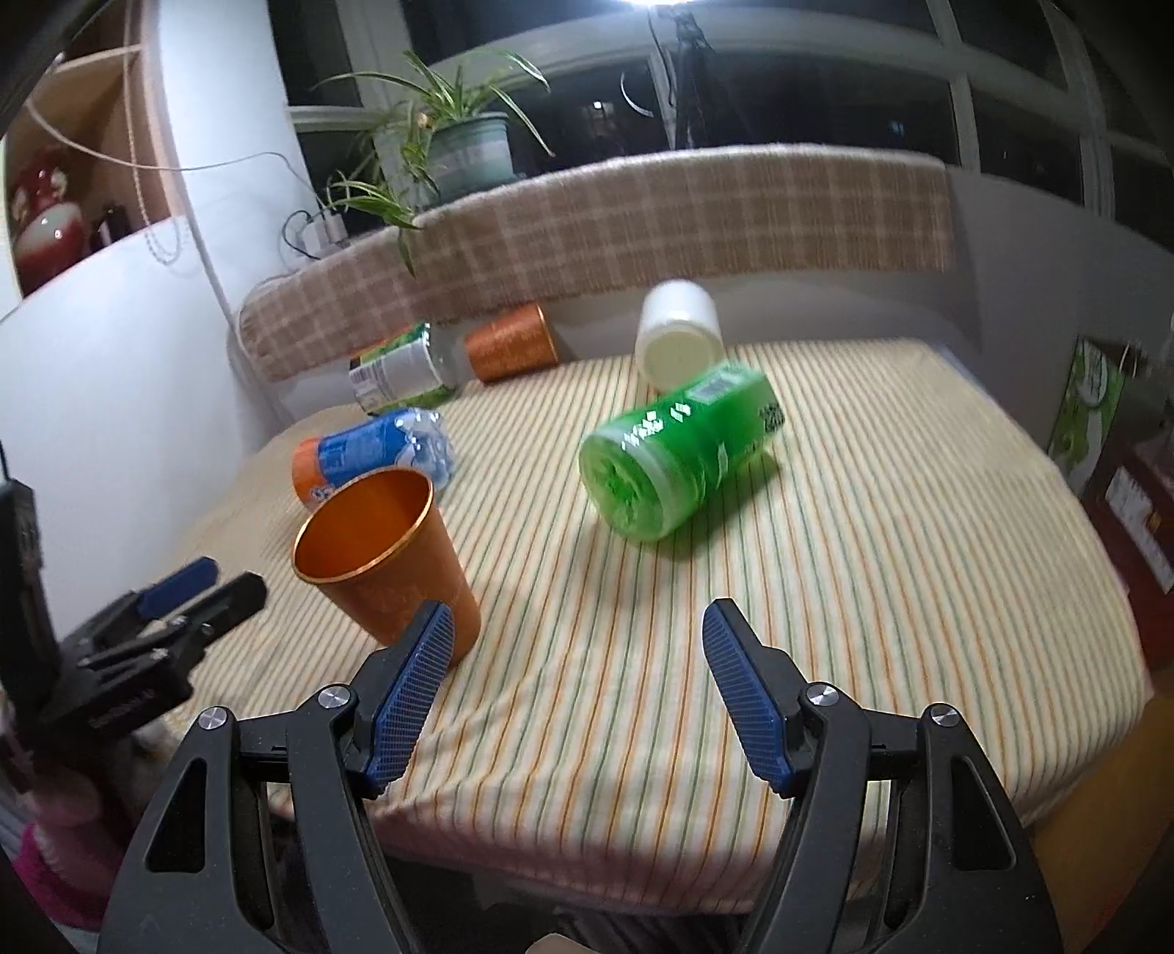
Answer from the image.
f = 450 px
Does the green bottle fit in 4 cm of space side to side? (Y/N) N
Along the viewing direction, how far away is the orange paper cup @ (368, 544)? Around 21.0 cm
